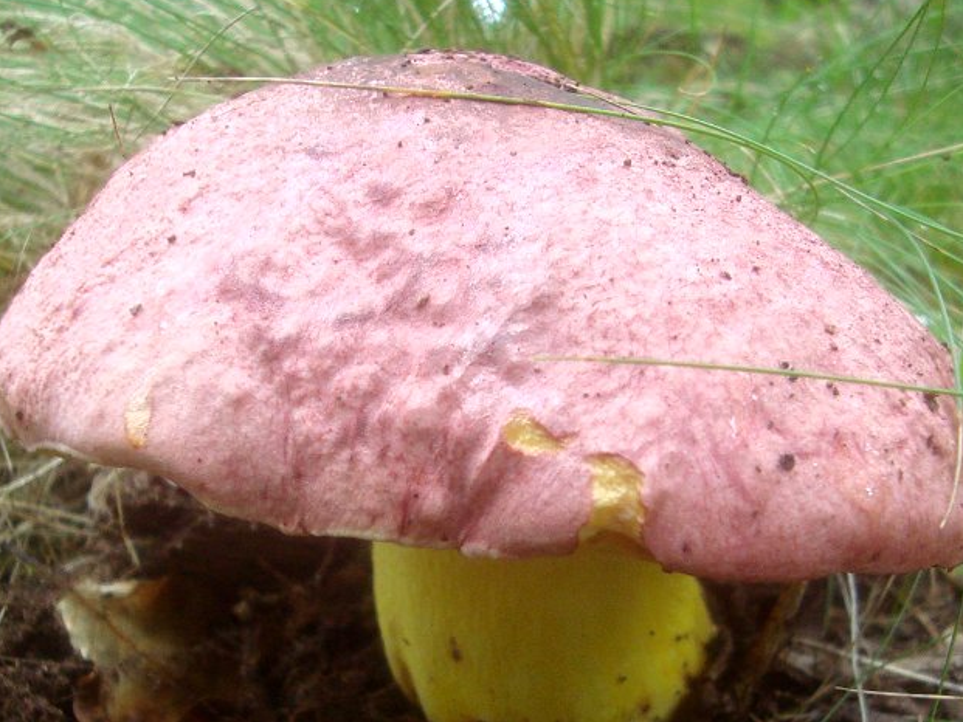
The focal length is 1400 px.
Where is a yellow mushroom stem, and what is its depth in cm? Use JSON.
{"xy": [541, 653], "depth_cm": 18.2}
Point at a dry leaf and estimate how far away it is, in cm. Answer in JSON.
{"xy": [144, 660], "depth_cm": 20.9}
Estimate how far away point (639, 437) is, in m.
0.133
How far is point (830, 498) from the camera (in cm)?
13.5
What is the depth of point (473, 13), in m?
0.243
